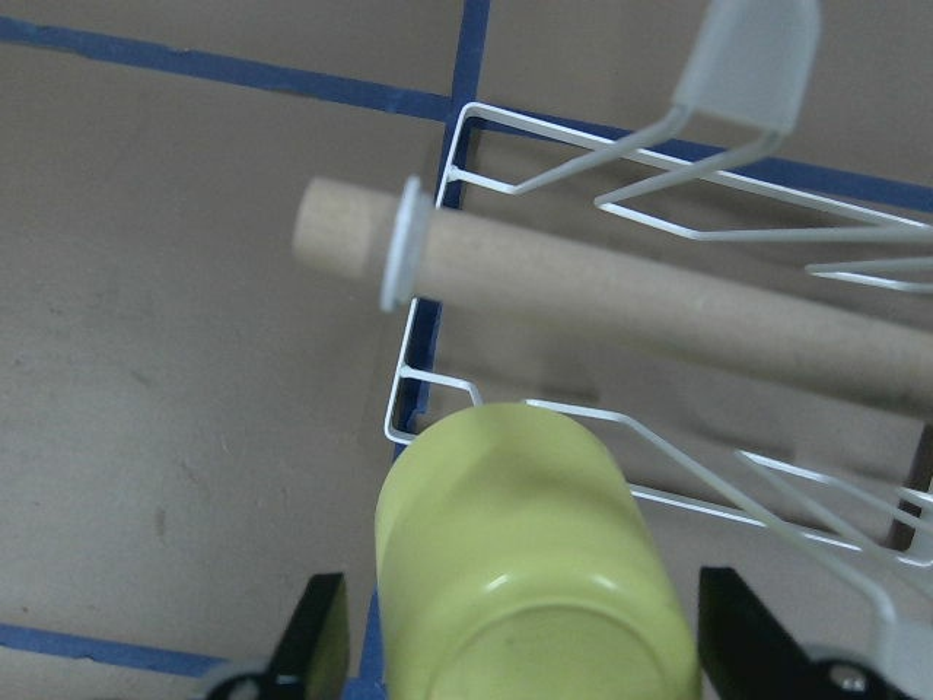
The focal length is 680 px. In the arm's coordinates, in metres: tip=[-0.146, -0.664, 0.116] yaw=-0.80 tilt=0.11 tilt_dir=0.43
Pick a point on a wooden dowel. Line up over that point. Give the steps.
Wooden dowel: at (656, 306)
Where the gripper would land: (519, 594)
Error right in the image: about 0.015 m
Error up in the image: about 0.064 m
Image right, in the arm's axes = (cos(yaw), sin(yaw)) = (cos(-0.80), sin(-0.80)) = (0.697, -0.717)
Image up, in the arm's axes = (-sin(yaw), cos(yaw)) = (0.717, 0.697)
Move = error right * image right + error up * image up = 0.015 * (0.697, -0.717) + 0.064 * (0.717, 0.697) = (0.056, 0.034) m
Target = tip + move = (-0.146, -0.664) + (0.056, 0.034) = (-0.090, -0.630) m
Distance to move = sqrt(0.056^2 + 0.034^2) = 0.066 m
Lined up to begin with (within 0.02 m)? 0.066 >= 0.02, so no
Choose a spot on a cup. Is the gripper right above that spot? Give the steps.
Cup: at (525, 541)
Where the gripper would land: (519, 594)
Error right in the image: about -0.002 m
Error up in the image: about 0.023 m
Image right, in the arm's axes = (cos(yaw), sin(yaw)) = (cos(-0.80), sin(-0.80)) = (0.697, -0.717)
Image up, in the arm's axes = (-sin(yaw), cos(yaw)) = (0.717, 0.697)
Move = error right * image right + error up * image up = -0.002 * (0.697, -0.717) + 0.023 * (0.717, 0.697) = (0.015, 0.017) m
Target = tip + move = (-0.146, -0.664) + (0.015, 0.017) = (-0.131, -0.647) m
Distance to move = sqrt(0.015^2 + 0.017^2) = 0.023 m
Lined up (within 0.02 m)? 0.023 >= 0.02, so no
